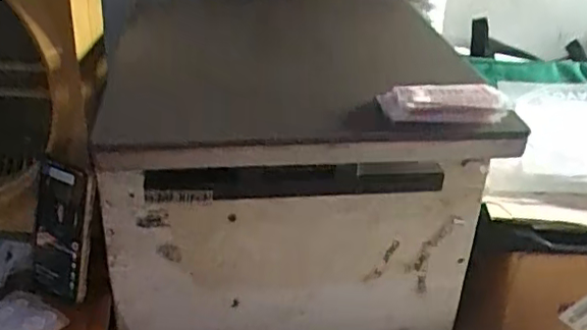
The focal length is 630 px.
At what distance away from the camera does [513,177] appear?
880 mm

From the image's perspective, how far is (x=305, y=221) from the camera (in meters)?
0.739

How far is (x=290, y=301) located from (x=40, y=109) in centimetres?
40.5

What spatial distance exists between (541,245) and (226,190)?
44.6cm

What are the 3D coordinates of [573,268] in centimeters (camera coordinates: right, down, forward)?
(37.4, 13.8, 83.7)

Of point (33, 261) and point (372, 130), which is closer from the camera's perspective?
point (372, 130)

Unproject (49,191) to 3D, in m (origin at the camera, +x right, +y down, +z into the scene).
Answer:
(-0.288, 0.032, 0.738)

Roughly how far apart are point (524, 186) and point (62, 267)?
621 mm

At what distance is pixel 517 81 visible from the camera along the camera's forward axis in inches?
42.54

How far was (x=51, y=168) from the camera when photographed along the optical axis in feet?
2.395

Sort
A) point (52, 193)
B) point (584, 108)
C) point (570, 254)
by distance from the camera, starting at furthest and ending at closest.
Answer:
point (584, 108) > point (570, 254) > point (52, 193)

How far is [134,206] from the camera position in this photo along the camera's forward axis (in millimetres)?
719

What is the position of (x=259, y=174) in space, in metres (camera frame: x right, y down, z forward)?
(-0.032, 0.009, 0.593)

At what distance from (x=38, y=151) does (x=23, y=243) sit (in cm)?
14.3

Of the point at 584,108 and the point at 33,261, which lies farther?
the point at 584,108

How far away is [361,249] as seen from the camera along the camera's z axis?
768 mm

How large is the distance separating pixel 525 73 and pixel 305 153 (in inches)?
27.83

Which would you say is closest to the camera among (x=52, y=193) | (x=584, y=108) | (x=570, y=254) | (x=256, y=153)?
(x=256, y=153)

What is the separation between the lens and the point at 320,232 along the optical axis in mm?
748

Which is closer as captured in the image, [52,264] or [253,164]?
[253,164]

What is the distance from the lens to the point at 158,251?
75.6 centimetres

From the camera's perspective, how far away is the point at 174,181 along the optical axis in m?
0.630

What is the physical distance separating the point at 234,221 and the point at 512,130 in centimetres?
35.3
